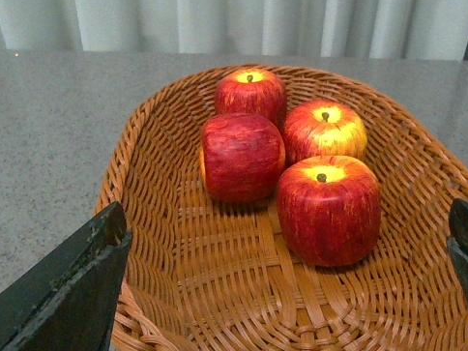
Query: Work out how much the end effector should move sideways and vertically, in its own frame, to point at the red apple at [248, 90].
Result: 5 millimetres to the left, then 75 millimetres down
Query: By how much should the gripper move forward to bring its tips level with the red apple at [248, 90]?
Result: 232 millimetres
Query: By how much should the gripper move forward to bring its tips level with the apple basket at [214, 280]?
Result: 85 millimetres
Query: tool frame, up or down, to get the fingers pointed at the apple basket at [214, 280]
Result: down
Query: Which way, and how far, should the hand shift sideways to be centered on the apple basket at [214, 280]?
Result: 29 millimetres to the left
